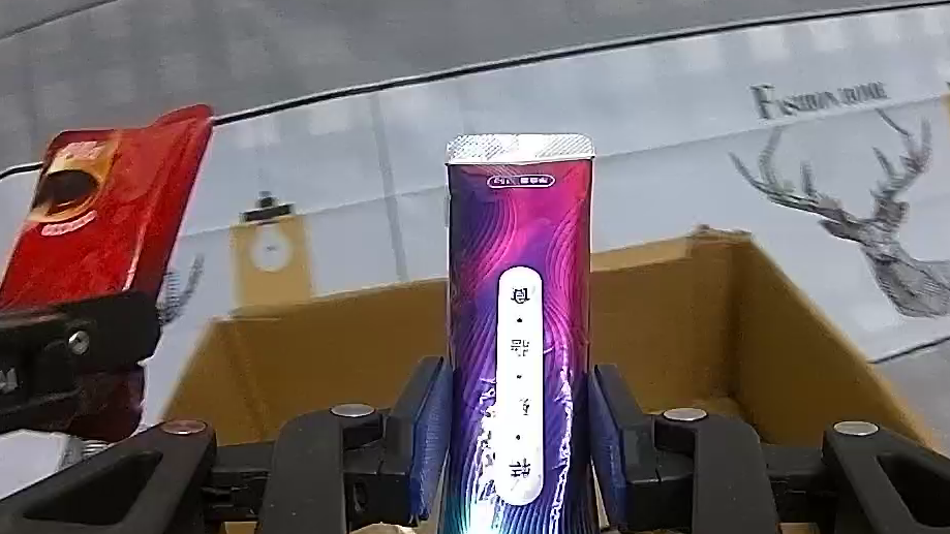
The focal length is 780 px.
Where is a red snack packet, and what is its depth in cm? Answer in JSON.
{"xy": [111, 192], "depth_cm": 21.6}
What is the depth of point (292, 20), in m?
0.597
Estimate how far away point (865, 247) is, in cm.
56.5
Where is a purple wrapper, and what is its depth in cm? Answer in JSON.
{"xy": [518, 505], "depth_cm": 11.1}
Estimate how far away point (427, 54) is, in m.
0.606
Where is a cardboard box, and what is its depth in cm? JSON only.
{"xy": [696, 318], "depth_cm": 40.4}
